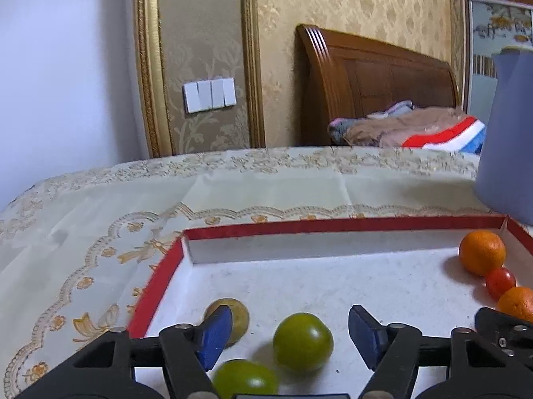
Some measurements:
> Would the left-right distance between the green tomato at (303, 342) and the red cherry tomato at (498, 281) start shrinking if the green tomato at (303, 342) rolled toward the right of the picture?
Yes.
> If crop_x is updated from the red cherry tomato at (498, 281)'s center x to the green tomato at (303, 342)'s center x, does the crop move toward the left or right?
Left.
